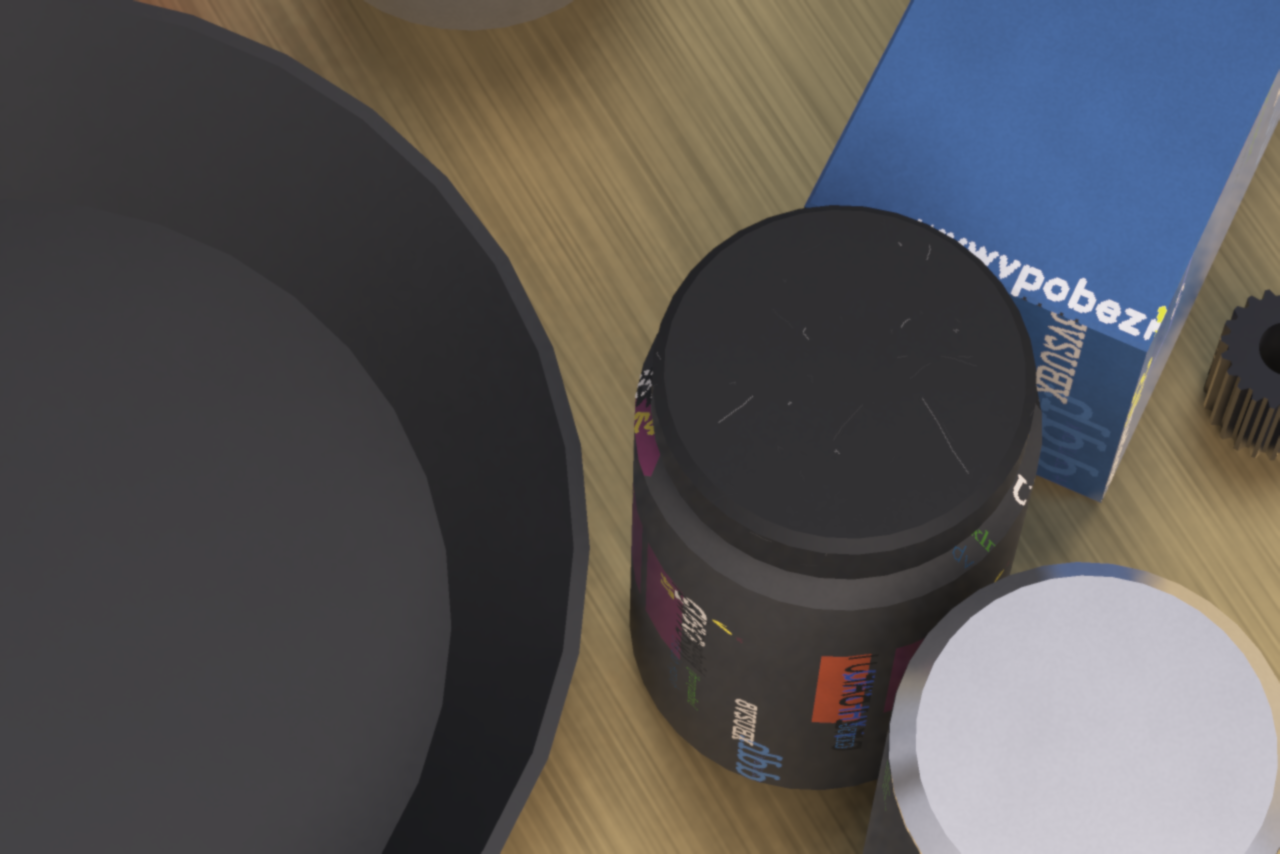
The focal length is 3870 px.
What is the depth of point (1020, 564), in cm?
76.3
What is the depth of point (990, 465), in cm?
64.1
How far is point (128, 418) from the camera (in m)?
0.769
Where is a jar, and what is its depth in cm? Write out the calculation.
Pixel: (821, 482)
Opposite edges: (633, 492), (1028, 502)
Size in pixels = sqrt((1028 - 633)**2 + (502 - 492)**2) = 395 px
Real size ~ 6.8 cm
Depth = focal length * real size / size in pixels = 3870 * 6.8 / 395 = 66.6 cm
